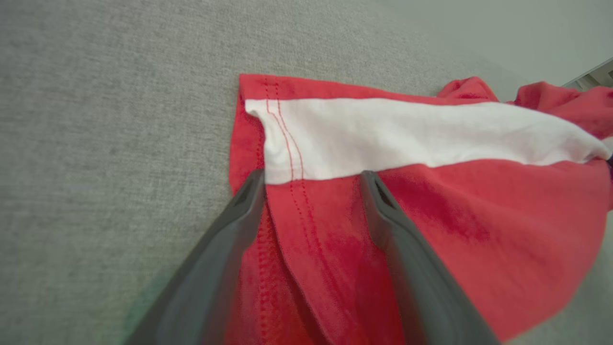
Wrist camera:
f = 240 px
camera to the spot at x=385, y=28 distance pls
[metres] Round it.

0.21 metres.

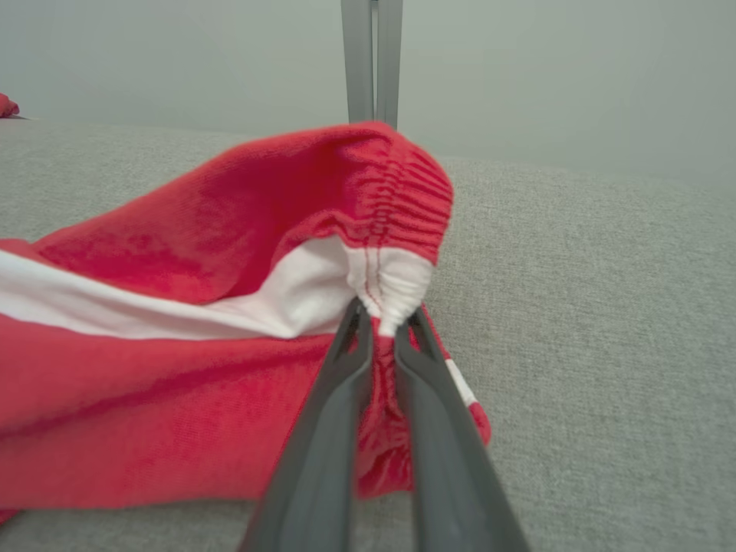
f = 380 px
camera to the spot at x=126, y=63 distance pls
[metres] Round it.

0.59 metres.

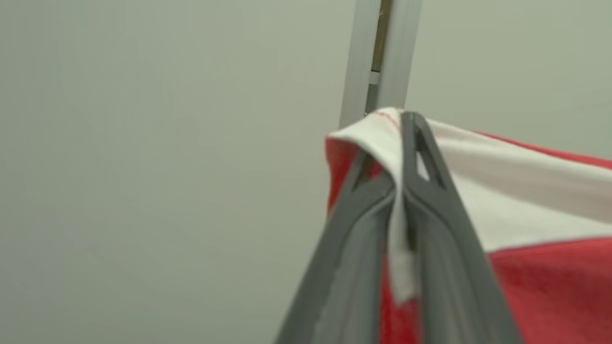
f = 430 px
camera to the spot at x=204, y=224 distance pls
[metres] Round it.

0.54 metres.

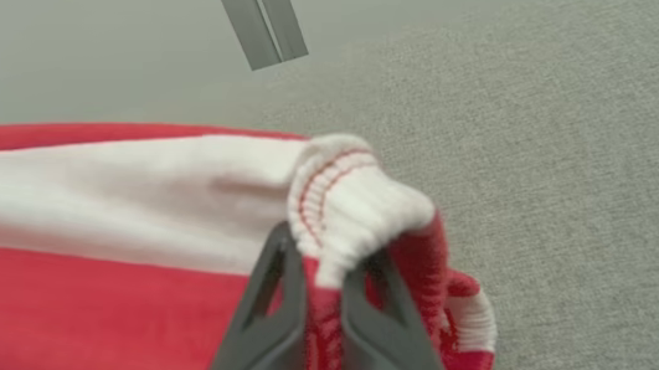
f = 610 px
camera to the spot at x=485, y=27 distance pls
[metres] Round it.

0.38 metres.

